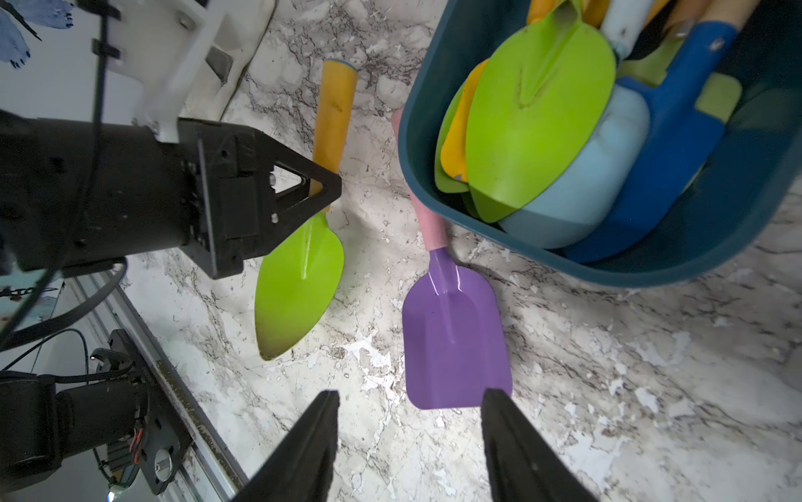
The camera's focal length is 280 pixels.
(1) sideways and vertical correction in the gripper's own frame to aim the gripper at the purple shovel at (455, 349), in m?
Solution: 0.036 m right, 0.058 m down
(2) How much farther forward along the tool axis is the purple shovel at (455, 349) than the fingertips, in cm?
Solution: 8.5 cm
